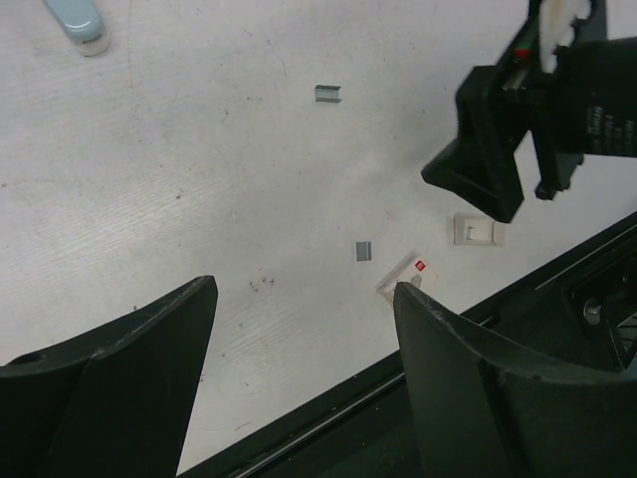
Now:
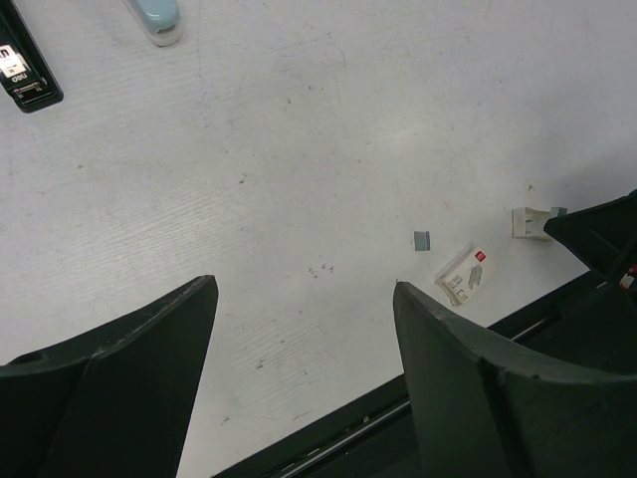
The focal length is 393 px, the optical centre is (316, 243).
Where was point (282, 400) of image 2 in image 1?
[223, 412]
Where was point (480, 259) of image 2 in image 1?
[420, 268]
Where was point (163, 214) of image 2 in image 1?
[96, 232]
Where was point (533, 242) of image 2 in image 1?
[474, 248]
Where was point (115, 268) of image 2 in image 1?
[47, 289]
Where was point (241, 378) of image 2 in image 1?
hidden
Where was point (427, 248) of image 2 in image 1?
[368, 258]
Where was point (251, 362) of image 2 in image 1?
hidden
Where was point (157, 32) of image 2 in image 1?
[81, 42]
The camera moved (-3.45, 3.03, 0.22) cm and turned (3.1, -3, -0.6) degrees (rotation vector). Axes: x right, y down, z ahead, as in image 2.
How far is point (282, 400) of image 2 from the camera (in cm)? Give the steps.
Match in image 1: (223, 412)
Lens distortion: small
With the camera's turn undone = (223, 412) rotated by (-3.1, 3, 0.6) degrees = (241, 435)
Disparity in x = 241 - 282 = -41 px
Pixels from centre = 241 - 316 = -75 px
Depth = (focal length * move right - pixels from centre * move ahead) / disparity = (393 * (-3.45) - (-75) * 0.22) / (-41) = (-1355.85 - (-16.5)) / (-41) = -1339.35 / (-41) = 32.7 cm
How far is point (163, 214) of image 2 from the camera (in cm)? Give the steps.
Match in image 1: (96, 232)
Lens distortion: small
With the camera's turn undone = (96, 232) rotated by (-3.1, 3, 0.6) degrees = (122, 251)
Disparity in x = 122 - 163 = -41 px
Pixels from centre = 122 - 316 = -194 px
Depth = (focal length * move right - pixels from centre * move ahead) / disparity = (393 * (-3.45) - (-194) * 0.22) / (-41) = (-1355.85 - (-42.68)) / (-41) = -1313.17 / (-41) = 32.0 cm
